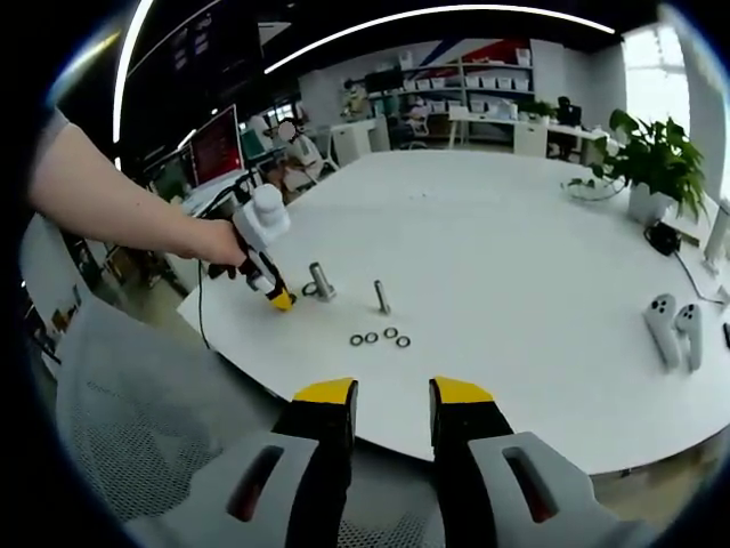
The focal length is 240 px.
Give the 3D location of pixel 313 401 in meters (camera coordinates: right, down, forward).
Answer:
(-0.028, 0.051, 0.086)

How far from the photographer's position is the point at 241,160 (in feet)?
2.076

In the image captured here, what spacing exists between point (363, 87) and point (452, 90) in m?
1.852

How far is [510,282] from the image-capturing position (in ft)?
1.146

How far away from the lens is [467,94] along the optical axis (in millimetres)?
3719

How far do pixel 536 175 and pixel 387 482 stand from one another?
3.103 ft

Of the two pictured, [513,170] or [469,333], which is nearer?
[469,333]

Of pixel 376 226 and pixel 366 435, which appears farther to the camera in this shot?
pixel 376 226

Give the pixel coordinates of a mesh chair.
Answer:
[137, 422]

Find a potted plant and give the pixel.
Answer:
(656, 161)

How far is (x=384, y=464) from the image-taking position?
19.5 centimetres

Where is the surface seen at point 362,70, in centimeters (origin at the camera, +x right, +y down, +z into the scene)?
(-38.4, -417.1, 357.6)

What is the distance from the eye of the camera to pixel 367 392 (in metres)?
0.263

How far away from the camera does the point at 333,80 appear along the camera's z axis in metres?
3.700

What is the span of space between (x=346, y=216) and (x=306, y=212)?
0.165 m

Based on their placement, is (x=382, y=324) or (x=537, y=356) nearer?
(x=537, y=356)

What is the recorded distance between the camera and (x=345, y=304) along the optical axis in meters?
0.384

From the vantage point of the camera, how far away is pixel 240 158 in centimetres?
62.7

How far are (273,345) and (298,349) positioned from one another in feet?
0.161
